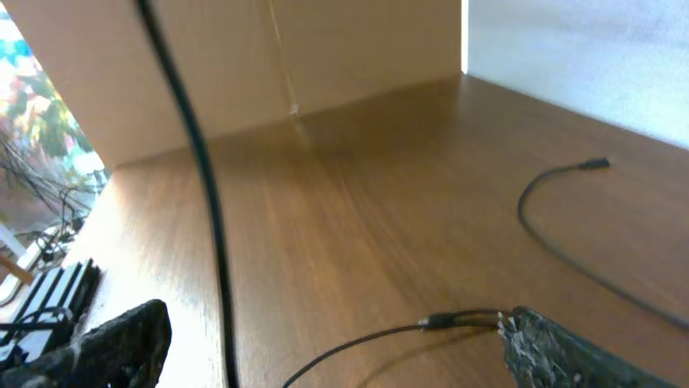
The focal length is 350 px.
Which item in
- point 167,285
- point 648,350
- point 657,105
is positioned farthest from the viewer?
point 657,105

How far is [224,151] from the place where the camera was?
26.86 inches

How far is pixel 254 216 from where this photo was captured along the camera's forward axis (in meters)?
0.475

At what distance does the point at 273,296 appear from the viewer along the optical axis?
0.349 meters

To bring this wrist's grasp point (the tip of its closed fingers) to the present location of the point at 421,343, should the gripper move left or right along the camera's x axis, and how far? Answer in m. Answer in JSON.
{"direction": "right", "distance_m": 0.065}

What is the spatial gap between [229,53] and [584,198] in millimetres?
634

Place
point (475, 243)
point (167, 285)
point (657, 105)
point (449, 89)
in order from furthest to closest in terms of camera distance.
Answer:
point (449, 89) > point (657, 105) > point (167, 285) > point (475, 243)

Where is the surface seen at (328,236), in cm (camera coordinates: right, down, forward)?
(-1.5, 5.1, 41.3)

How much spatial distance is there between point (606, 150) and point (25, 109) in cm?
249.9

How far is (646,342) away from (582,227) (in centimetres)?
12.9

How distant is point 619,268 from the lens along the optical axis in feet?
1.010

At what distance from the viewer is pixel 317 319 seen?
318 millimetres

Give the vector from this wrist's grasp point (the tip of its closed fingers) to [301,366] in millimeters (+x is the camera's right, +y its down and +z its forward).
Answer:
(-32, 105, 186)

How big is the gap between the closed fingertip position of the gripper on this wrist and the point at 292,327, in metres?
0.241

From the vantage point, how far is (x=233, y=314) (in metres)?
0.339

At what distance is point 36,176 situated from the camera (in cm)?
200.2

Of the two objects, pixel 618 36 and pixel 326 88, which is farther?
pixel 326 88

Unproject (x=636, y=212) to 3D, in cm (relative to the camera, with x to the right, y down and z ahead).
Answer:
(30.8, 2.0, 36.1)

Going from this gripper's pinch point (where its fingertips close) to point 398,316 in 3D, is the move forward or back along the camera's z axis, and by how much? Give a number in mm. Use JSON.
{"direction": "forward", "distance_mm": 211}

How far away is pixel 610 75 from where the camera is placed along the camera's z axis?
506 millimetres

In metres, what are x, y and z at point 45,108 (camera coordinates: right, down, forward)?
(-1.604, -0.462, 1.878)

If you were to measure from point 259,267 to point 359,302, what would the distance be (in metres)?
0.125

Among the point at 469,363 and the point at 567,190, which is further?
the point at 567,190

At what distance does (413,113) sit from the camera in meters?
0.681

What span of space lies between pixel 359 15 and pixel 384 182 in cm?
41.8

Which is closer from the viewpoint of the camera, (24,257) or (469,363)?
(469,363)

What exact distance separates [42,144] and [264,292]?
228.6 cm
